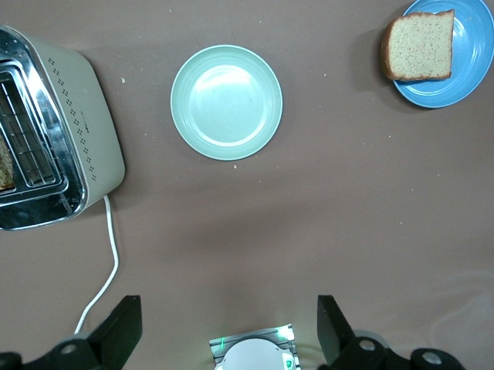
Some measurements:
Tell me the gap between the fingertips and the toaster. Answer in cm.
34.0 cm
